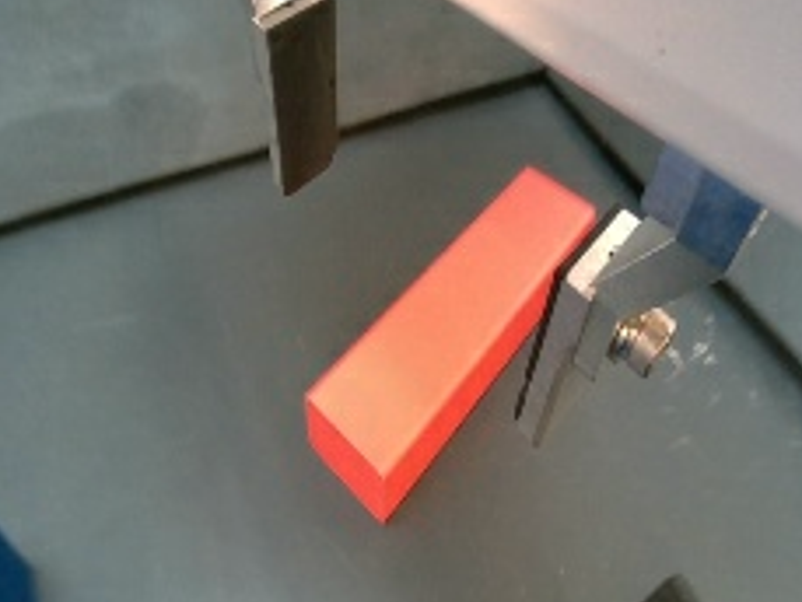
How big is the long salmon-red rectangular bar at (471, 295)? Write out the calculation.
Actual size ≈ 15.2 cm
Opposite edges: (335, 472), (558, 184)
Size in the image = √((558 - 335)² + (472 - 184)²) = 364 px
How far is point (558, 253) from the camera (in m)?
0.244
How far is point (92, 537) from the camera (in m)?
0.203
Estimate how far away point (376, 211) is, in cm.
29.6
